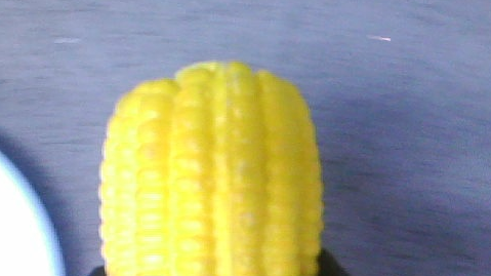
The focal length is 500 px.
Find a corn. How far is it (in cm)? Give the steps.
Location: (211, 190)
Endpoints: (103, 243), (319, 241)
Apparent size = √((319 − 103)² + (243 − 241)²) = 216 px
Real size ≈ 4.4 cm
Depth = focal length × real size / apparent size = 500 × 4.4 / 216 = 10.2 cm
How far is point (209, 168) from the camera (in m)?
0.096
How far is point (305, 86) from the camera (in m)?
0.257
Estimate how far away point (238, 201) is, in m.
0.095
